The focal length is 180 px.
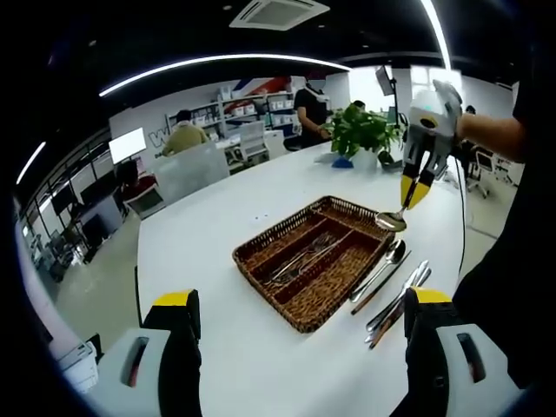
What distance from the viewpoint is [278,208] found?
2.137 ft

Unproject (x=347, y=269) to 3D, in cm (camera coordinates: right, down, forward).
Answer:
(11.0, 12.1, 37.9)

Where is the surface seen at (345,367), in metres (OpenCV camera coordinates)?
(0.075, 0.235, 0.204)

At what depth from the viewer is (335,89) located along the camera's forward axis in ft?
17.10

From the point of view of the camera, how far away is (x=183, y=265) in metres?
0.45

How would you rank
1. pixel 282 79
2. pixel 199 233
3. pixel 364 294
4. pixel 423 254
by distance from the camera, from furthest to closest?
pixel 282 79
pixel 199 233
pixel 423 254
pixel 364 294

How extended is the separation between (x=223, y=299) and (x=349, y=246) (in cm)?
31.6

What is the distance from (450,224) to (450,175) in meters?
0.40

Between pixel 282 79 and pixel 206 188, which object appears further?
pixel 282 79

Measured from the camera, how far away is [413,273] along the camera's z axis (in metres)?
0.33

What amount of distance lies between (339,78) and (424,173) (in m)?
6.64

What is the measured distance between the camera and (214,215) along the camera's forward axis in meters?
0.67

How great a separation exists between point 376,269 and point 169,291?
510 millimetres

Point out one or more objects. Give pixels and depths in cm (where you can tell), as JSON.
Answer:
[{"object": "brown wicker cutlery basket", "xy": [271, 232], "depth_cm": 47.9}, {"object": "spoon", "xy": [391, 221]}, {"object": "white table", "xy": [208, 234], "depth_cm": 56.6}, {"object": "potted plant", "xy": [360, 130], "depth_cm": 70.8}]

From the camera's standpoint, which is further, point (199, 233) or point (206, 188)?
point (206, 188)

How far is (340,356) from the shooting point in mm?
222

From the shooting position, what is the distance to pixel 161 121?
3.44m

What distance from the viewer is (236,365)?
22.0 cm
